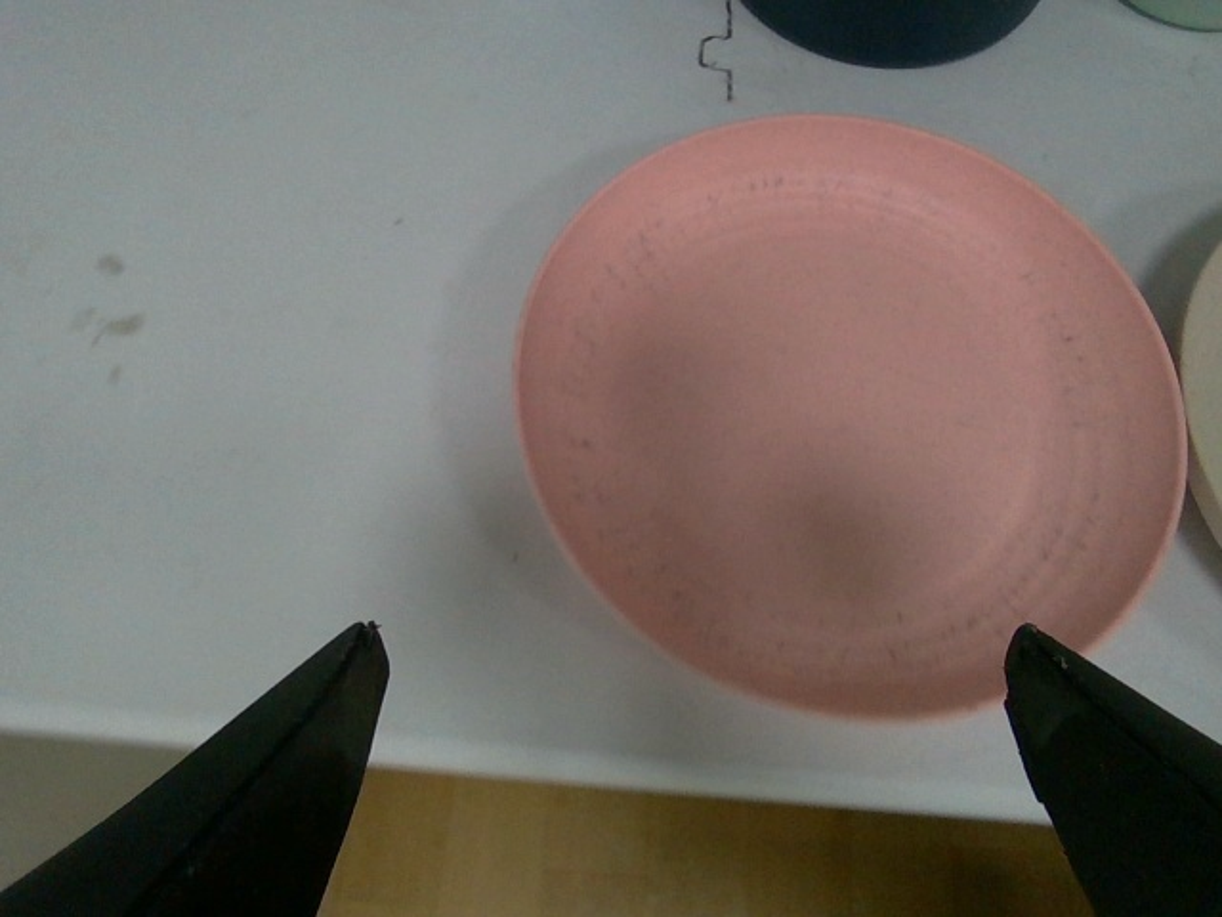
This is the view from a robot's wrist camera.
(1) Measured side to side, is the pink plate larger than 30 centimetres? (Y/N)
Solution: N
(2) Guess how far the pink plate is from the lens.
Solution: 28.1 centimetres
